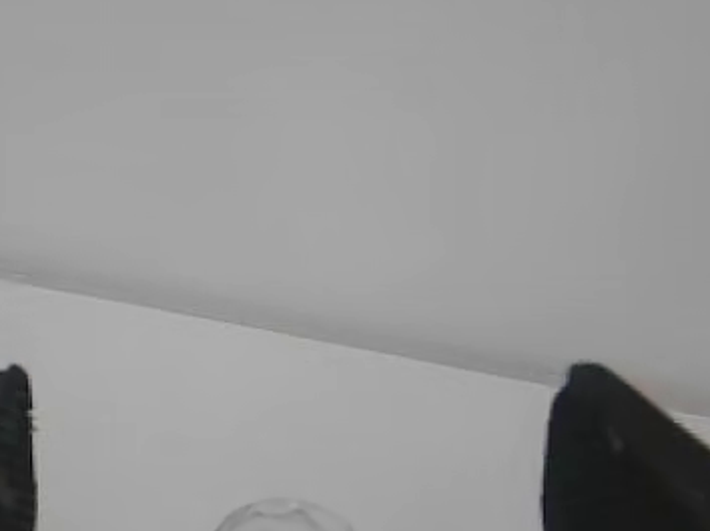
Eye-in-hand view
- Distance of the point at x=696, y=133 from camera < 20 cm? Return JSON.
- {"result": false}
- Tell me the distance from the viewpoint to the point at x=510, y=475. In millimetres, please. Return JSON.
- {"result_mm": 446}
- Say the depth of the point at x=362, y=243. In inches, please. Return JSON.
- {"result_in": 20.1}
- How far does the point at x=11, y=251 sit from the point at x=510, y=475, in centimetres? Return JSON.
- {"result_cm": 30.0}
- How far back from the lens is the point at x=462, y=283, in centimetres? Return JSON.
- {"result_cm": 51.2}
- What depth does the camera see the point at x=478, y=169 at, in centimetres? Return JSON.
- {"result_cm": 47.7}
